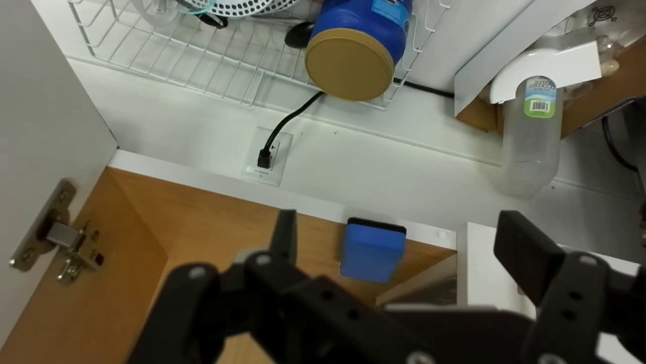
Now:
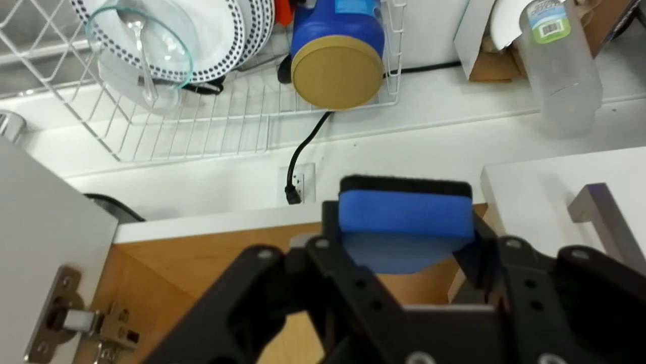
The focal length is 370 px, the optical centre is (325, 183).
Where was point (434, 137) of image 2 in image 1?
[407, 153]
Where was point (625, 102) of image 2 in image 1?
[563, 184]
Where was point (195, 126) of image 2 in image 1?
[185, 50]
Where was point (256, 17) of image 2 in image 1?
out of view
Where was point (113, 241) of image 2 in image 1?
[108, 164]
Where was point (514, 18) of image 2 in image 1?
[514, 83]
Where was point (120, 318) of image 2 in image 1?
[92, 238]
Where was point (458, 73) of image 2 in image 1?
[447, 103]
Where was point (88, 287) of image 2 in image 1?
[76, 205]
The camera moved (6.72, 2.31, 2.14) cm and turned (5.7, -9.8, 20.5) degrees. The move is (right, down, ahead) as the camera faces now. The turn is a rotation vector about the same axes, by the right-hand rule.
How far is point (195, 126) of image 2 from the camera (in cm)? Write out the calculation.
Same point in image 1: (185, 50)
Lens distortion: small
Corrected for the turn = (185, 50) rotated by (-5.7, 9.8, -20.5) degrees = (227, 137)
Parallax in x = 227 − 195 = 32 px
Pixels from centre = 227 − 325 = -98 px
Depth = (focal length × move right − pixels from centre × move ahead) / parallax = (370 × 6.72 − (-98) × 2.14) / 32 = (2486.4 − (-209.72)) / 32 = 2696.12 / 32 = 84.3 cm
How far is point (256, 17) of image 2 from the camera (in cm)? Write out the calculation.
Same point in image 1: out of view, so can't triangulate
Depth by eye ≈ 59.1 cm
